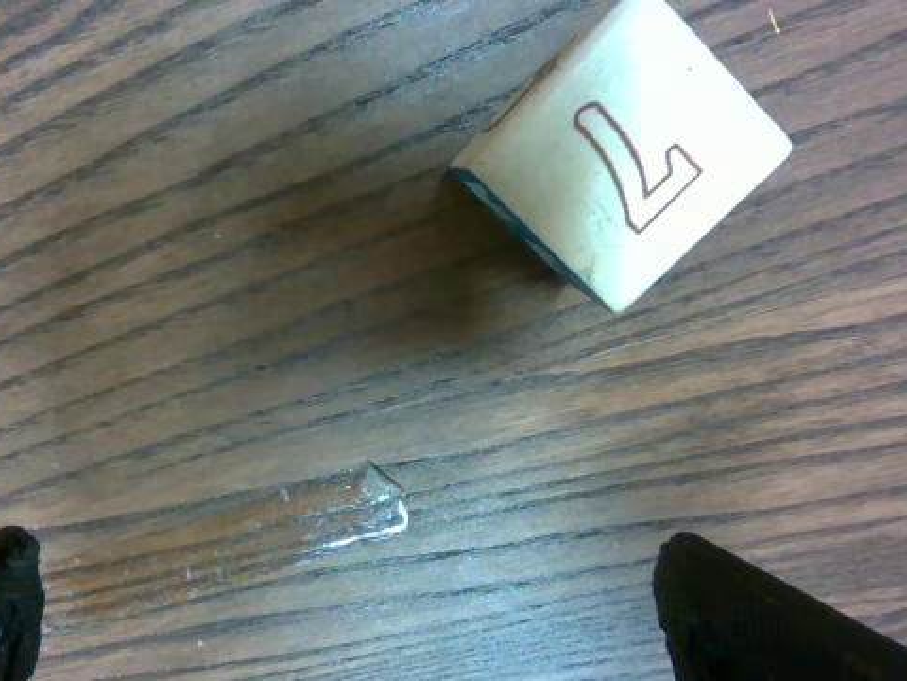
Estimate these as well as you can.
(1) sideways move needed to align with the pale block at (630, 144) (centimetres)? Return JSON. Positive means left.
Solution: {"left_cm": -3.4}
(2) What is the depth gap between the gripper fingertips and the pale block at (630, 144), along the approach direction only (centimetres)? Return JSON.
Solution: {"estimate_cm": 0.9}
